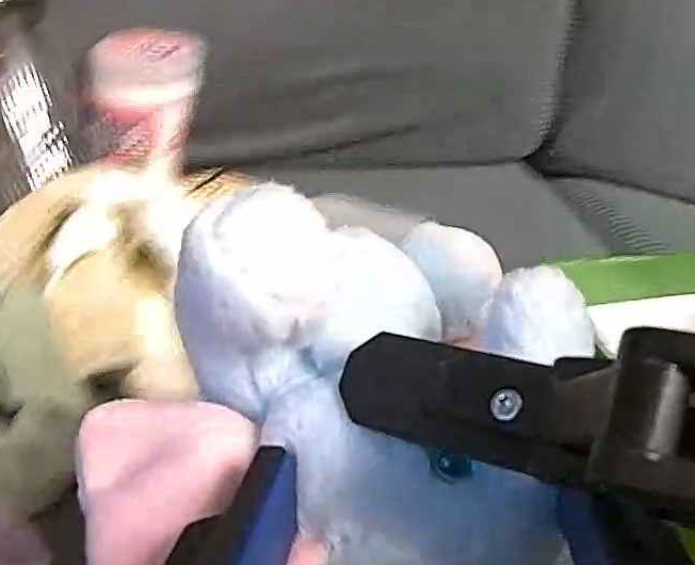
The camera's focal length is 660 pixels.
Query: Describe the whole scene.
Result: A black gripper with some blue parts reaches over a fluffy light blue plush toy with a pink ear-like part. A blurry tan plush toy is to the left, with a red and white object behind it. The background is a dark grey padded surface, and something green and white is at the right.
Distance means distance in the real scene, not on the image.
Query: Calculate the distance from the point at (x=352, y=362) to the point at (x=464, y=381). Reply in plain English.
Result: Roughly 1 inch.
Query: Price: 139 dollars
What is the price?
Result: 139 dollars
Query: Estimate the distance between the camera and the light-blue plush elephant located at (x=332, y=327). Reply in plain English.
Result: Approximately 5 inches.
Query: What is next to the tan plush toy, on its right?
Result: The light blue plush toy is next to it.
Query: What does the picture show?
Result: A robot gripper is at a light blue plush toy, with other soft toys and a grey padded surface around it.
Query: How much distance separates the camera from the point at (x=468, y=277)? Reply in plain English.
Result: Maybe 5 inches.
